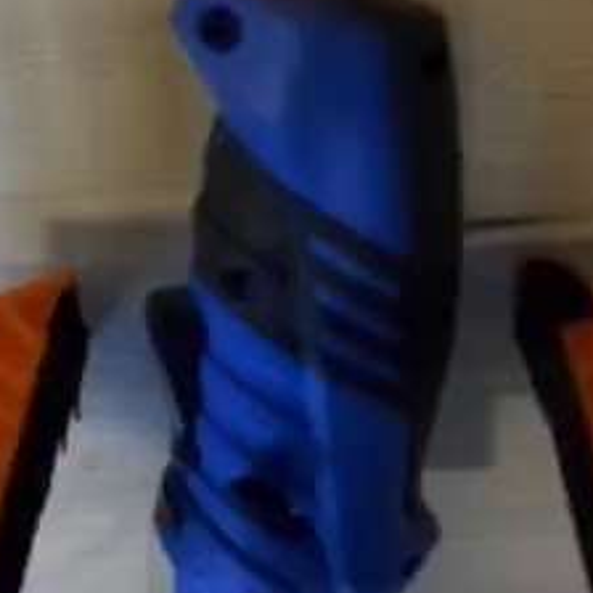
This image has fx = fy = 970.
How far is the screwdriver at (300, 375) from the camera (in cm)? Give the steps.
Real size ≈ 5.5 cm
Endpoints: (166, 366), (440, 386)
Size in pixels = √((440 - 166)² + (386 - 366)²) = 275 px
Distance from the camera = focal length · real size / size in pixels = 970 · 5.5 / 275 = 19.4 cm
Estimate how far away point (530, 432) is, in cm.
21.3
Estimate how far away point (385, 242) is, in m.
0.176
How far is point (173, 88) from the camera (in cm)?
18.0
